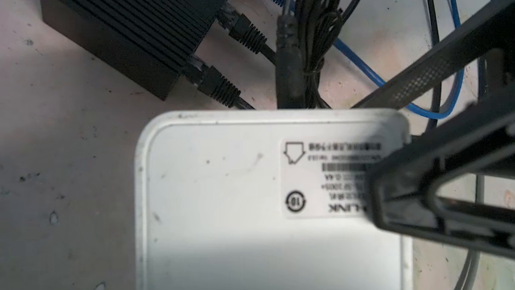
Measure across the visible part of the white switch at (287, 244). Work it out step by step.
Physical span ≈ 6.7 cm
Opposite edges: (135, 245), (411, 244)
Span in pixels = √((411 − 135)² + (245 − 244)²) = 276 px
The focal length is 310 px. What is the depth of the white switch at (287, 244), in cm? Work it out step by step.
Depth = focal length × physical span ÷ span in pixels = 310 × 6.7 ÷ 276 = 7.5 cm
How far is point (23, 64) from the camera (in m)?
0.145
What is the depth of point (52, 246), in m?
0.134
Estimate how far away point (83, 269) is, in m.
0.137
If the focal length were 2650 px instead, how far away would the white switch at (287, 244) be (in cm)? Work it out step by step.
Depth = focal length × physical span ÷ span in pixels = 2650 × 6.7 ÷ 276 = 64.3 cm
